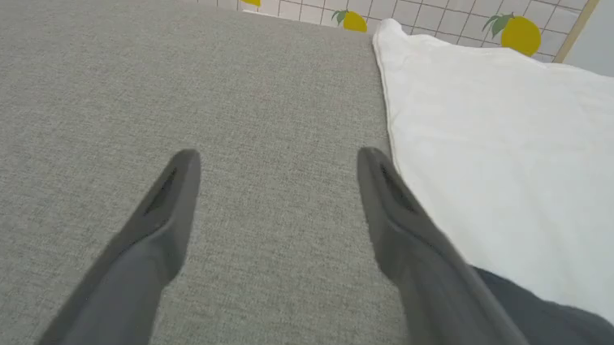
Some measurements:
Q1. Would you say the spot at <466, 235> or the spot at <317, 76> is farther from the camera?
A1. the spot at <317, 76>

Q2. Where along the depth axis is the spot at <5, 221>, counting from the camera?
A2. 16.8 cm

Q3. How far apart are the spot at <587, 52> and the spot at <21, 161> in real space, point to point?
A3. 110.9 cm

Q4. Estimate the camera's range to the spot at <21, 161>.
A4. 19.3 cm

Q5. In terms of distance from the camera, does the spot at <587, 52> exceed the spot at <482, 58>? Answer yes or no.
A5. yes

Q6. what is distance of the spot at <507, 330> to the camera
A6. 6.7 cm

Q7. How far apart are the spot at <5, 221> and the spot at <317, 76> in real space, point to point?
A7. 21.1 cm

